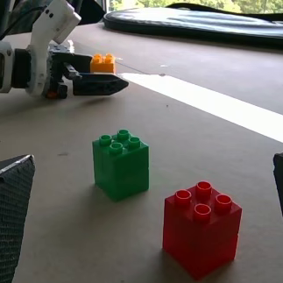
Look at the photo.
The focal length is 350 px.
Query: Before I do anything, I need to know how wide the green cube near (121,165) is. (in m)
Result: 0.042 meters
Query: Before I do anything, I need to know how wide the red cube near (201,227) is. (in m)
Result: 0.051 meters
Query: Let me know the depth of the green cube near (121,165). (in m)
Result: 0.245 meters
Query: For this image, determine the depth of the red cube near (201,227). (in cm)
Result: 17.7 centimeters
